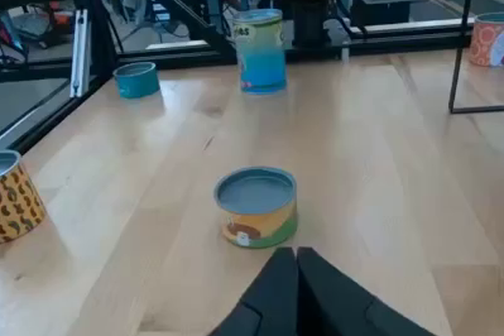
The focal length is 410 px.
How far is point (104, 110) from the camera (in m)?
0.590
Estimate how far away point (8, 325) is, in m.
0.272
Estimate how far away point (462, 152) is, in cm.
39.3
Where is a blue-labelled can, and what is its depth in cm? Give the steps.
Pixel: (257, 24)
Edges: (256, 10), (261, 92)
Size in pixels = sqrt((261 - 256)^2 + (92 - 10)^2) = 82 px
Physical size: about 10.6 cm
Distance from the camera = focal length * physical size / size in pixels = 410 * 10.6 / 82 = 53.0 cm
